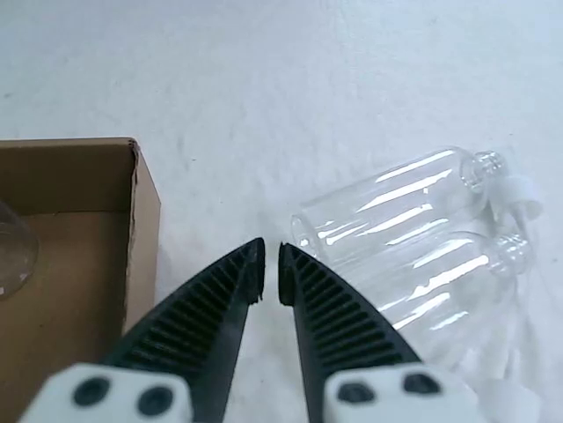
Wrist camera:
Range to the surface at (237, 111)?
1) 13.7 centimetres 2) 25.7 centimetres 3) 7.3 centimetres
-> 2)
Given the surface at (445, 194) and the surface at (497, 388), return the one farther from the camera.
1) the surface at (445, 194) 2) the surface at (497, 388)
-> 1)
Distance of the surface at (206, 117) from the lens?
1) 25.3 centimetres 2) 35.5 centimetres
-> 1)
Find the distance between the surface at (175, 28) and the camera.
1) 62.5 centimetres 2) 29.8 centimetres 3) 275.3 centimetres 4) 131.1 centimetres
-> 2)
